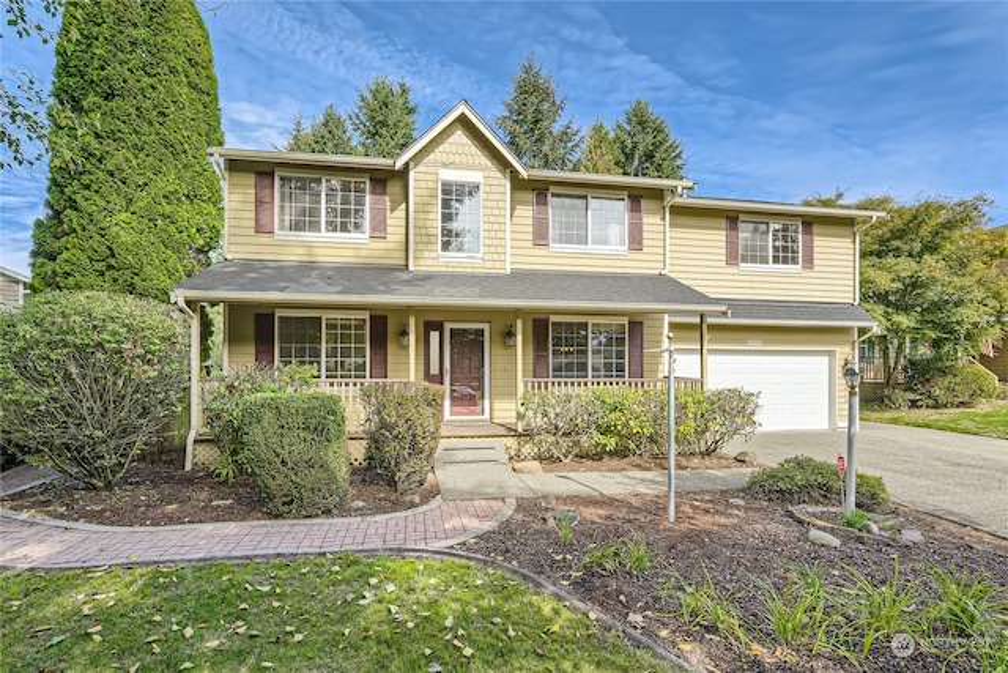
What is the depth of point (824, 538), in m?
4.66
